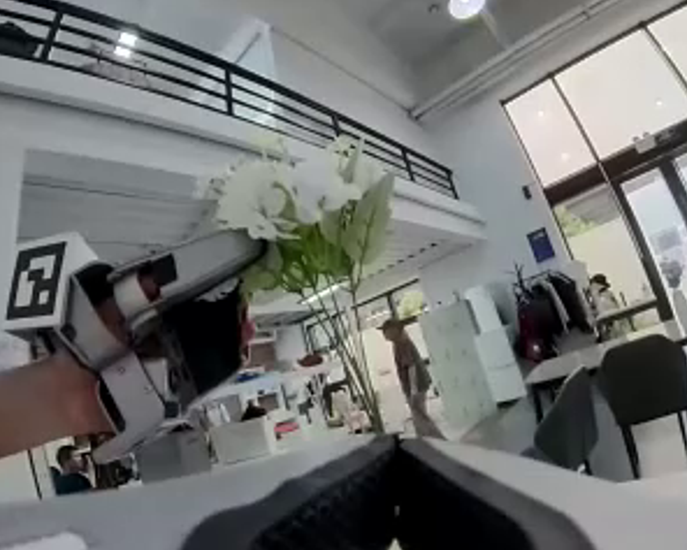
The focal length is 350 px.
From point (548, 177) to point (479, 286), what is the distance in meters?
1.91

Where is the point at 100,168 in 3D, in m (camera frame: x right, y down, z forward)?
(-1.334, -0.566, 1.713)

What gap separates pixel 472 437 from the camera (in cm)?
391.2

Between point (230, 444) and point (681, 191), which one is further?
point (681, 191)

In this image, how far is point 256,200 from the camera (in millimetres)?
222

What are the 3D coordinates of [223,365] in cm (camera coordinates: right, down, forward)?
(-8.9, 6.6, 25.2)

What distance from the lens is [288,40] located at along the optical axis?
3.75m

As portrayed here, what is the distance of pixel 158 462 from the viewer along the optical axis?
60.01 inches

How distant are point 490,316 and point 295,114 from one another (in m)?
3.53

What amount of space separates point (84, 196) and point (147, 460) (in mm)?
1799

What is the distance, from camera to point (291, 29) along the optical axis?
12.274ft

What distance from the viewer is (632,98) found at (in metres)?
3.53

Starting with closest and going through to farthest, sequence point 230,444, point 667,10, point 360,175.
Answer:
1. point 360,175
2. point 230,444
3. point 667,10

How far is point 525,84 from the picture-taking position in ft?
14.82

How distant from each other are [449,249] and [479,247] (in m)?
0.45

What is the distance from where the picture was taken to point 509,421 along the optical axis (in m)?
3.76

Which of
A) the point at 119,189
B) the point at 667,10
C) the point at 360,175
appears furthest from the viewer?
the point at 667,10

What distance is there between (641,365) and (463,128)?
476.4cm

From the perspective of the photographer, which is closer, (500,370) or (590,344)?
(590,344)

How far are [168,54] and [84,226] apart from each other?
1658 millimetres

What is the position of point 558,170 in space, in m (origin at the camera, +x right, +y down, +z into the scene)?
(3.037, -1.504, 4.318)

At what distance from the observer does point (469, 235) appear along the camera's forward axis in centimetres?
435.7

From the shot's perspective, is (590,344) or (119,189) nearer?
(119,189)
